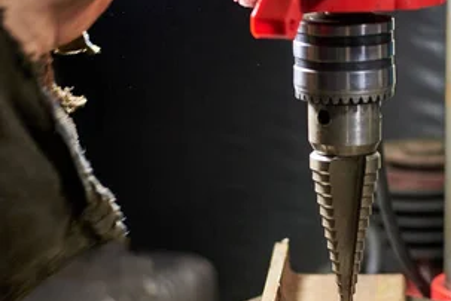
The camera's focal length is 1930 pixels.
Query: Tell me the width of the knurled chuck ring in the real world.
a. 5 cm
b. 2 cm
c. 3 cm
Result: a
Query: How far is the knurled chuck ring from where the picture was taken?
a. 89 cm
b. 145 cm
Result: a
